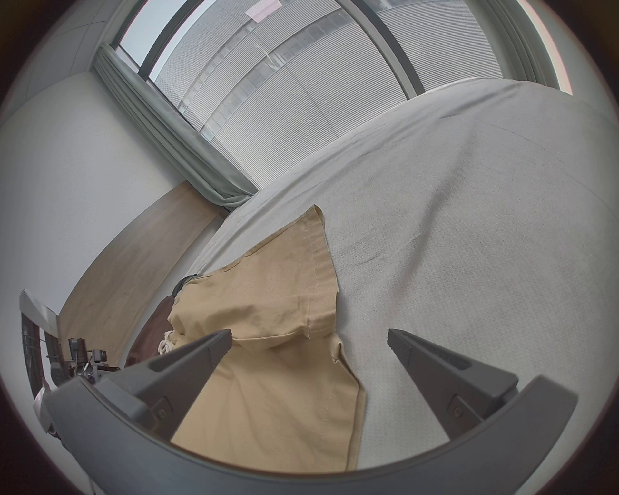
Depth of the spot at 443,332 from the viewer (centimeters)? Close to 7.8 centimeters.
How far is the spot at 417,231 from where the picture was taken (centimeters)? About 13.7 centimeters from the camera.
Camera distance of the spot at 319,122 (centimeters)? Approximately 94.0 centimeters.
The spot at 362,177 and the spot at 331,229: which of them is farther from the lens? The spot at 362,177 is deeper.
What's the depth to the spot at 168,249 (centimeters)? 86.0 centimeters or so.
